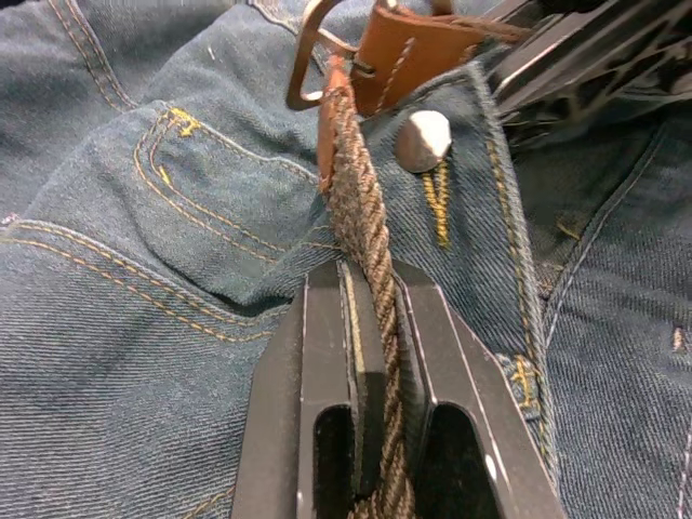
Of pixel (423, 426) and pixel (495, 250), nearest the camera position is pixel (423, 426).
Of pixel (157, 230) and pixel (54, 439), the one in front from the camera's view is pixel (54, 439).
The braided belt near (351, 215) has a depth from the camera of 0.088 metres.
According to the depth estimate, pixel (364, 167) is 0.084 metres from the camera.
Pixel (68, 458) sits 0.096 metres from the camera.
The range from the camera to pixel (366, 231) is 0.081 metres.
